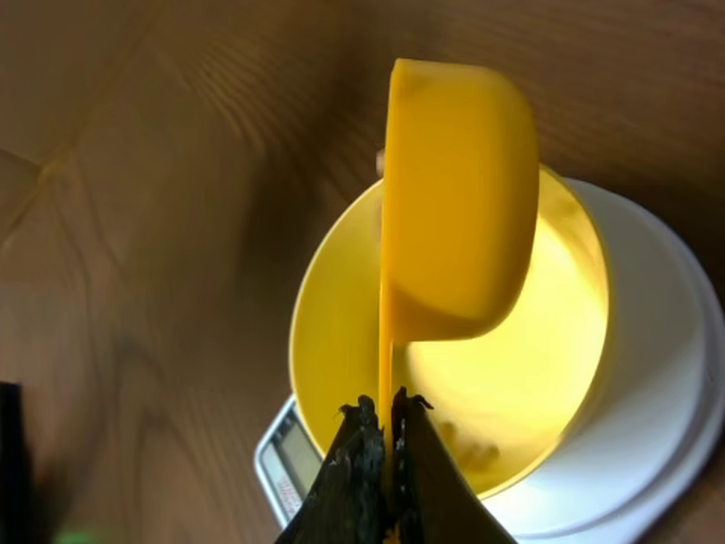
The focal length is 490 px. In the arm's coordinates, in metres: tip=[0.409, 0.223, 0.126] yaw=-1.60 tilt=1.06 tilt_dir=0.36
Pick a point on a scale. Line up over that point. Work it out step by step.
Scale: pixel (623, 467)
Where the gripper would land: (503, 483)
Error right in the picture ≈ 0.030 m
Error up in the picture ≈ 0.006 m
Picture right, in the arm's axes = (cos(yaw), sin(yaw)) = (cos(-1.60), sin(-1.60)) = (-0.029, -1.000)
Picture up, in the arm's axes = (-sin(yaw), cos(yaw)) = (1.000, -0.029)
Move = error right × picture right + error up × picture up = 0.030 × (-0.029, -1.000) + 0.006 × (1.000, -0.029) = (0.005, -0.030) m
Target = tip + move = (0.409, 0.223) + (0.005, -0.030) = (0.414, 0.193) m
Distance to move = √(0.005² + (-0.030)²) = 0.030 m
Lined up before moving (within 0.02 m)? 0.030 ≥ 0.02, so no
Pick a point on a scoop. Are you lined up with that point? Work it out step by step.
Scoop: pixel (461, 171)
Where the gripper would land: (503, 483)
Error right in the picture ≈ 0.032 m, after correcting for the viewing angle (in raw pixels, the point is left of the landing spot)
Error up in the picture ≈ 0.043 m
Picture right, in the arm's axes = (cos(yaw), sin(yaw)) = (cos(-1.60), sin(-1.60)) = (-0.029, -1.000)
Picture up, in the arm's axes = (-sin(yaw), cos(yaw)) = (1.000, -0.029)
Move = error right × picture right + error up × picture up = 0.032 × (-0.029, -1.000) + 0.043 × (1.000, -0.029) = (0.042, -0.033) m
Target = tip + move = (0.409, 0.223) + (0.042, -0.033) = (0.451, 0.190) m
Distance to move = √(0.042² + (-0.033)²) = 0.053 m
Lined up (within 0.02 m)? 0.053 ≥ 0.02, so no
